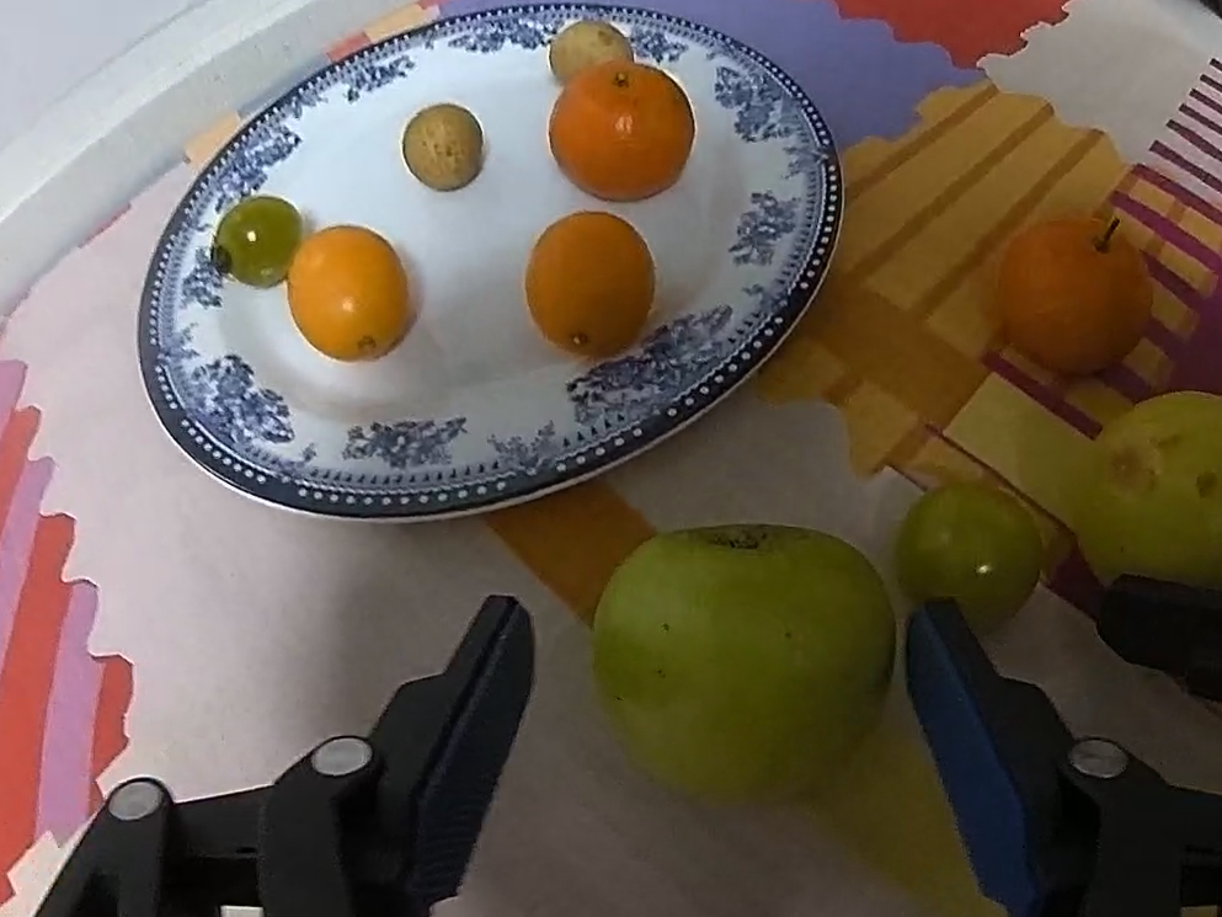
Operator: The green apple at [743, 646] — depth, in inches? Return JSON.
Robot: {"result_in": 4.0}
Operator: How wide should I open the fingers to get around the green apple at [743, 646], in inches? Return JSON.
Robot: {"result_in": 1.8}
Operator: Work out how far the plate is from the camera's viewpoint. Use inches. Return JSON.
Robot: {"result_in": 6.6}
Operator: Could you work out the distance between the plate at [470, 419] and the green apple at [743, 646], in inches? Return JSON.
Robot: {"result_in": 3.7}
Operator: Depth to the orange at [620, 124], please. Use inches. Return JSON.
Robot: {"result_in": 7.6}
